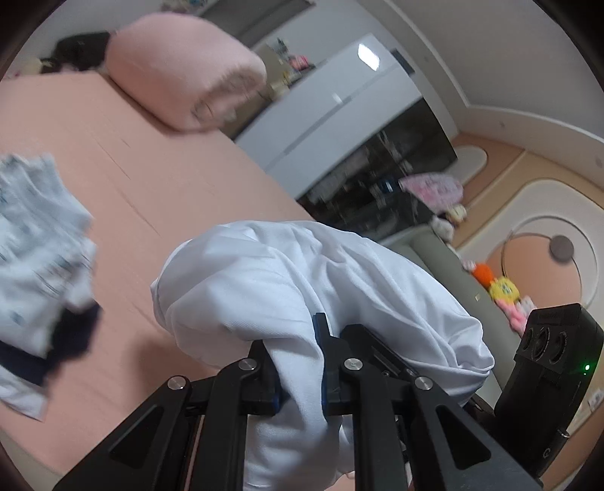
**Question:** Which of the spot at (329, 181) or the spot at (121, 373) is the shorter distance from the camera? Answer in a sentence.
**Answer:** The closer one is the spot at (121, 373).

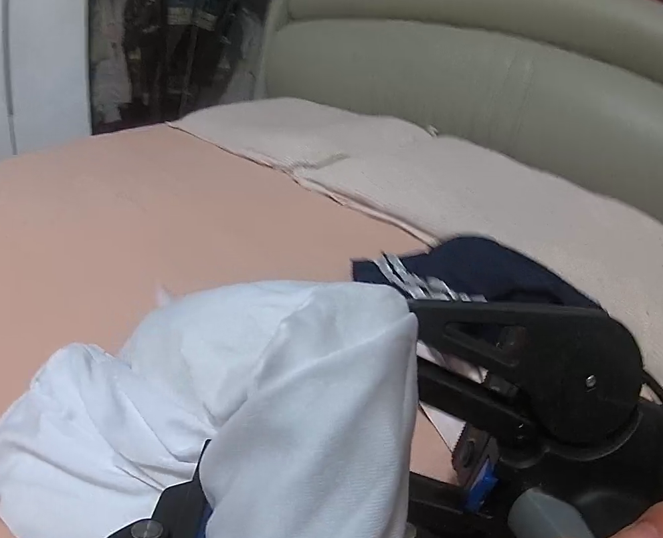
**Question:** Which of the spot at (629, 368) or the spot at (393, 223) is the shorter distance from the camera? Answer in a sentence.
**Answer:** The closer one is the spot at (629, 368).

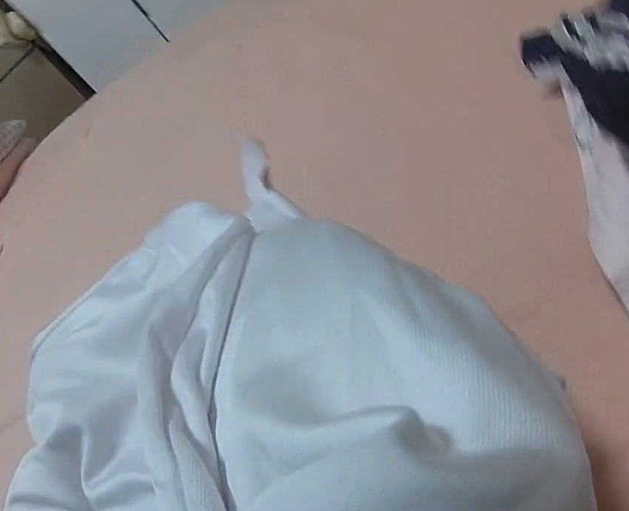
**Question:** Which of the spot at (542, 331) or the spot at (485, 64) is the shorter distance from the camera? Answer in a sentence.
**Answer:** The closer one is the spot at (542, 331).

